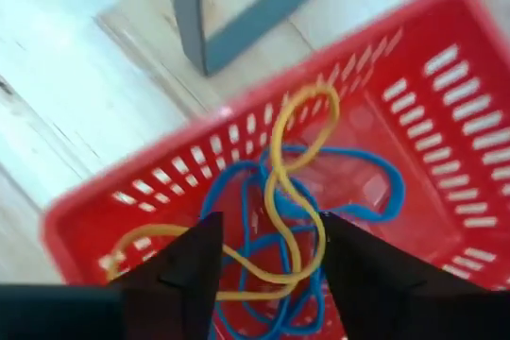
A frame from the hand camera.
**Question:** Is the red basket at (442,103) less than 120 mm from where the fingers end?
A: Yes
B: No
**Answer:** A: Yes

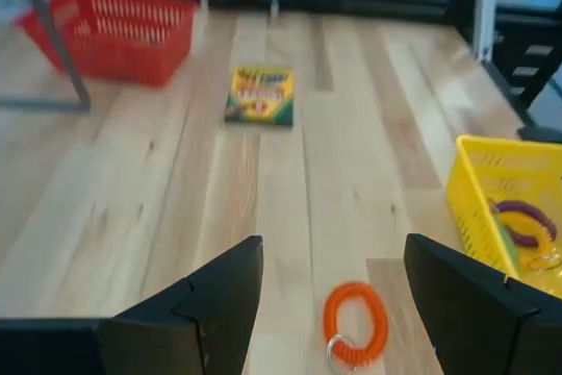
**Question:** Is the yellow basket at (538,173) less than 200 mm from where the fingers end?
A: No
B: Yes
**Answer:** A: No

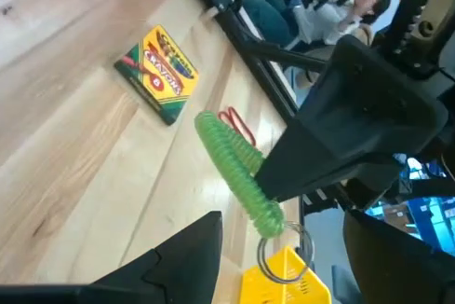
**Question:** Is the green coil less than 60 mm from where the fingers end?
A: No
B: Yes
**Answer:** B: Yes

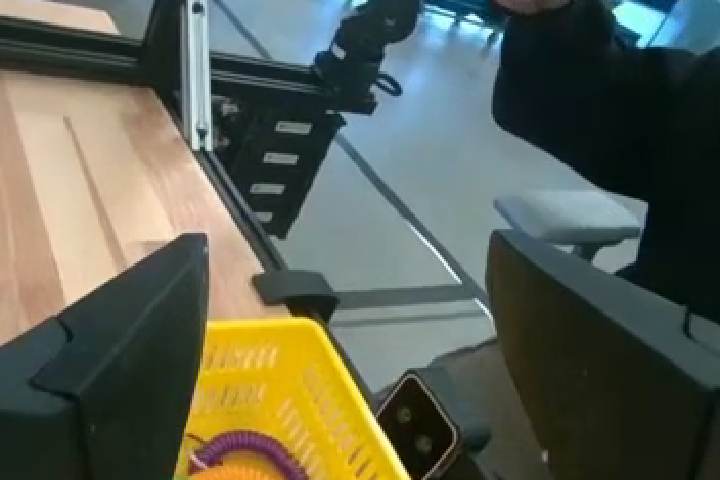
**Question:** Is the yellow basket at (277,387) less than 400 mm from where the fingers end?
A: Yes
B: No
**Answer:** A: Yes

